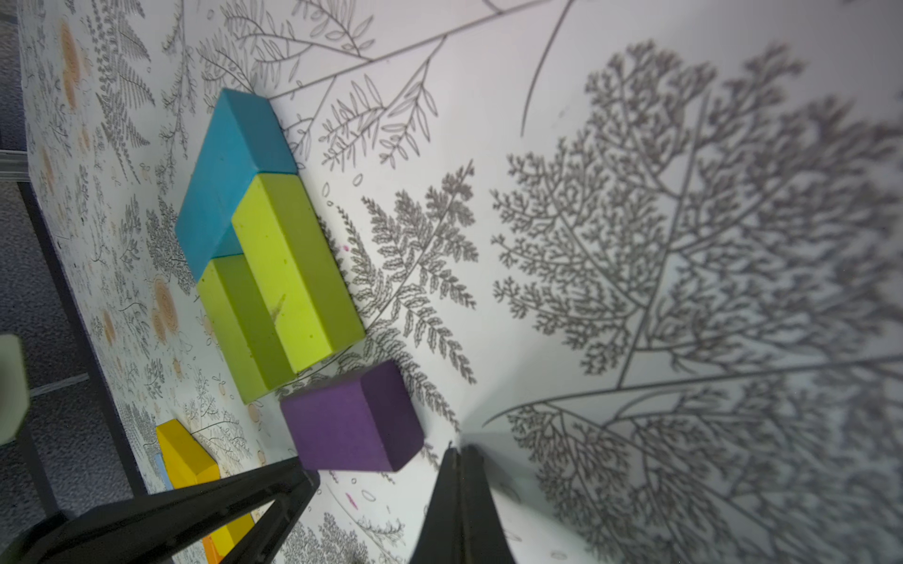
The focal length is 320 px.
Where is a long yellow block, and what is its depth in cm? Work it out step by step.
Position in the image: (299, 280)
Endpoints: (255, 177), (330, 354)
Size in the image = sqrt((330 - 255)^2 + (354 - 177)^2) = 192 px
Actual size: about 5.9 cm
Depth = focal length * actual size / size in the image = 320 * 5.9 / 192 = 9.8 cm
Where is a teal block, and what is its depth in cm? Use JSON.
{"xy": [246, 147], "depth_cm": 10.2}
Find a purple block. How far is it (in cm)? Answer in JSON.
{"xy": [352, 421], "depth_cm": 9.9}
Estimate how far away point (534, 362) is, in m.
0.077
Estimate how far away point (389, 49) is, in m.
0.081
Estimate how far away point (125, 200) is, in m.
0.243
